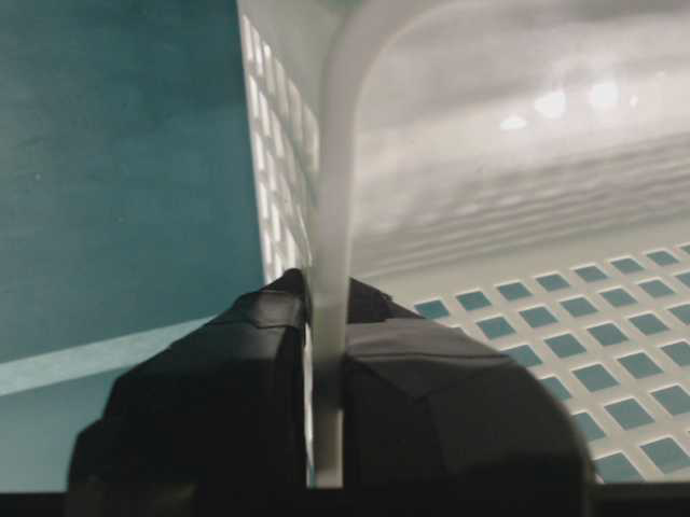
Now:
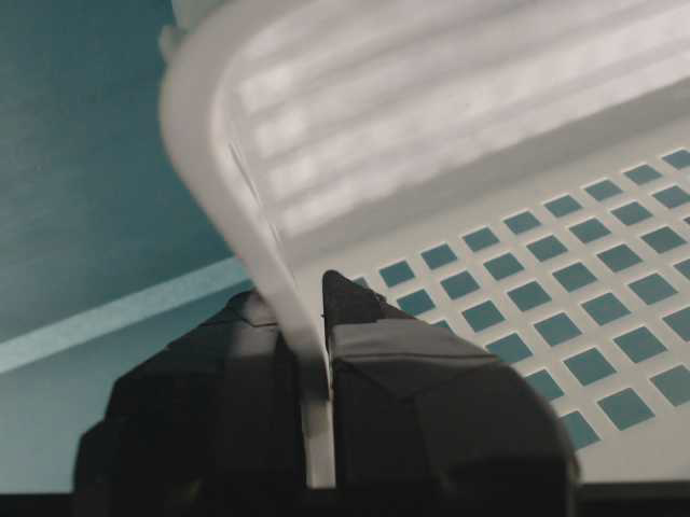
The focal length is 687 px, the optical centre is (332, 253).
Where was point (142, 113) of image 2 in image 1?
[207, 128]
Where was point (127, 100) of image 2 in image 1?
[194, 109]
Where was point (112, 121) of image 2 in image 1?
[170, 130]
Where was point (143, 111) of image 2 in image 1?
[209, 126]
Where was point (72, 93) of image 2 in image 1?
[132, 88]
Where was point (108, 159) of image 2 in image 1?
[153, 173]
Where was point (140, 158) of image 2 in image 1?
[191, 179]
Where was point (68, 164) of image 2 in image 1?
[105, 169]
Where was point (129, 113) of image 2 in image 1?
[192, 125]
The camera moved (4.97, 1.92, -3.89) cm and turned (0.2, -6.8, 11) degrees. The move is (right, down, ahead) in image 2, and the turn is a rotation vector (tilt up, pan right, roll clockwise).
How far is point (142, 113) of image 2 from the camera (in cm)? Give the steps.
Match in image 1: (207, 128)
Lens distortion: small
Corrected for the turn = (207, 128) rotated by (-0.2, 6.8, -11) degrees = (269, 150)
Disparity in x = 269 - 142 = 127 px
Pixels from centre = 269 - 332 = -63 px
Depth = (focal length * move right - pixels from centre * move ahead) / disparity = (687 * 4.97 - (-63) * (-3.89)) / 127 = (3414.39 - 245.07) / 127 = 3169.32 / 127 = 25.0 cm
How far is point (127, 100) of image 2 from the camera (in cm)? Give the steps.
Match in image 1: (194, 109)
Lens distortion: small
Corrected for the turn = (194, 109) rotated by (-0.2, 6.8, -11) degrees = (253, 135)
Disparity in x = 253 - 127 = 126 px
Pixels from centre = 253 - 332 = -79 px
Depth = (focal length * move right - pixels from centre * move ahead) / disparity = (687 * 4.97 - (-79) * (-3.89)) / 126 = (3414.39 - 307.31) / 126 = 3107.08 / 126 = 24.7 cm
